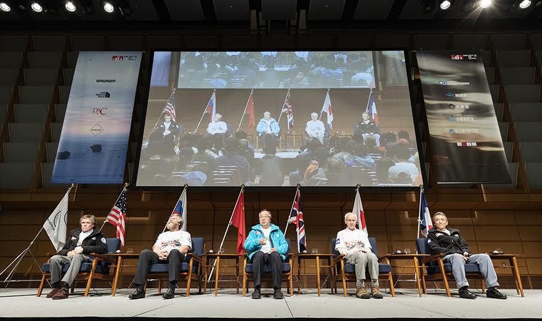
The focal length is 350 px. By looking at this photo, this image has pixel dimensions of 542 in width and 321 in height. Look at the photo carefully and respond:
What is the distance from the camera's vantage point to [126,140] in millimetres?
6434

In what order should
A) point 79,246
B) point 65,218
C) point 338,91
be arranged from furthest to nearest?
point 338,91 > point 65,218 > point 79,246

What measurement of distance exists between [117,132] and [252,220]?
3010mm

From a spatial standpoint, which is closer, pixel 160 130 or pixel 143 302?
pixel 143 302

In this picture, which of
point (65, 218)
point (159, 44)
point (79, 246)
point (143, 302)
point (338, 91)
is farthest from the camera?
point (159, 44)

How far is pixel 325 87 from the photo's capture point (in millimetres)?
6711

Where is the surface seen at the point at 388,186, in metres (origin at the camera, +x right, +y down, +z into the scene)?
(1.97, 0.43, 5.89)

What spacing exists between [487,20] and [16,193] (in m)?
10.5

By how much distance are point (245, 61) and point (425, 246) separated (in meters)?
4.68

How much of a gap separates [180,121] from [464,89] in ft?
18.0

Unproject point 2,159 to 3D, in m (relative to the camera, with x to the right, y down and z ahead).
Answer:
(-5.37, -0.02, 7.00)

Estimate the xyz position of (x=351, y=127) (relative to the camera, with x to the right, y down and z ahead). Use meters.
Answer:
(1.48, -0.61, 6.38)

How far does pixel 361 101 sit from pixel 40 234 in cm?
660

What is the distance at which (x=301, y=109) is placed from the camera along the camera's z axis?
6.54m

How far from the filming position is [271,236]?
4336 mm

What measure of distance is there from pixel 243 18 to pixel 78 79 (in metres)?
3.78

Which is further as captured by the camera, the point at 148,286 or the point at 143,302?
the point at 148,286

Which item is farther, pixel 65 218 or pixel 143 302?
pixel 65 218

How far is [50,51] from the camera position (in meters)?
8.12

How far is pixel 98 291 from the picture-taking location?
4879mm

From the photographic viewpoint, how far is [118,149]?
635cm

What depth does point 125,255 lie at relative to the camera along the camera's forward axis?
4.20m

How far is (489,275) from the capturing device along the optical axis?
3.99 metres
